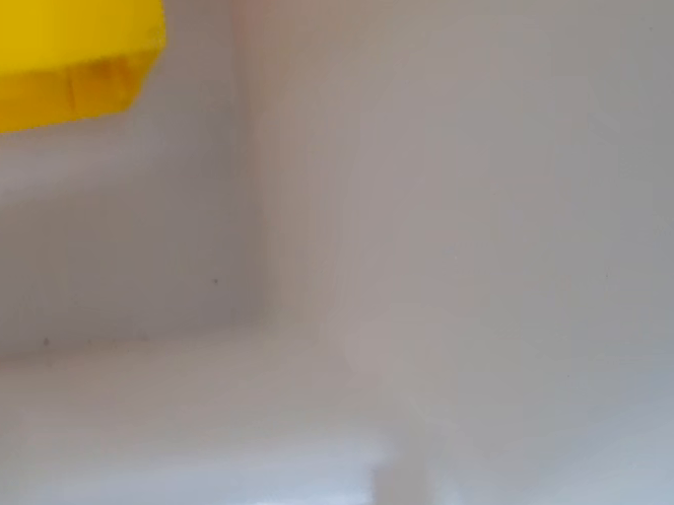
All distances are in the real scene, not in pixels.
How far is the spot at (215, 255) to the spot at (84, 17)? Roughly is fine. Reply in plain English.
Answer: In the real scene, the spot at (215, 255) and the spot at (84, 17) are separated by 4cm, point to point.
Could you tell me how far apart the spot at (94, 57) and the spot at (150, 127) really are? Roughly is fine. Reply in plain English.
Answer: The spot at (150, 127) lies at a distance from the spot at (94, 57) of about 3cm.
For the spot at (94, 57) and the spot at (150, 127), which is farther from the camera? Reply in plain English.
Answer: Given the spot at (94, 57) and the spot at (150, 127), the farther one from the lens is the spot at (150, 127).
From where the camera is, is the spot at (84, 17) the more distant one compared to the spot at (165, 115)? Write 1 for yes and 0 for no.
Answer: 0
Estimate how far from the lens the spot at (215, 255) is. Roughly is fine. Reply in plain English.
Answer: The camera's distance to the spot at (215, 255) comes out to 10cm.
